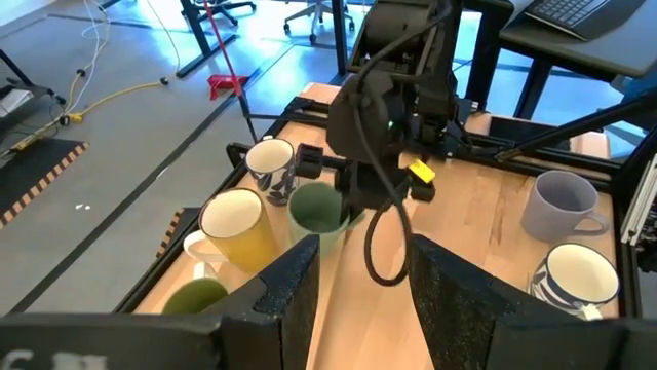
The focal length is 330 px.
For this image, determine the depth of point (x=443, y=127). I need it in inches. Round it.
28 in or so.
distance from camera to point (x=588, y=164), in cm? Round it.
Approximately 66 cm.
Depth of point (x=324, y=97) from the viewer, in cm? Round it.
Approximately 93 cm.
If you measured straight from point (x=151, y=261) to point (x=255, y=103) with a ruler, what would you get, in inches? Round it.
Roughly 52 in in a straight line.
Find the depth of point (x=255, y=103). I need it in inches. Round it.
That's 96 in.
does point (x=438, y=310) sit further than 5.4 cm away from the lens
Yes
